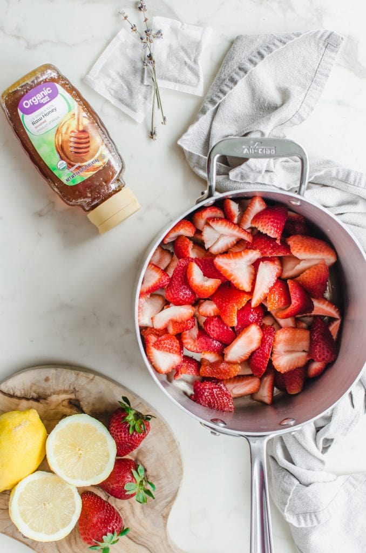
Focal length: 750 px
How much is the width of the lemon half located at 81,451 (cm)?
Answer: Something like 5.8 cm.
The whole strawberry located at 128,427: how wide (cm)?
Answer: 3.3 cm wide.
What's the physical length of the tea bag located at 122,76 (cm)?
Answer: Looks like 7.3 cm.
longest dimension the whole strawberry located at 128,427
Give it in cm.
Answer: 4.7 cm end to end.
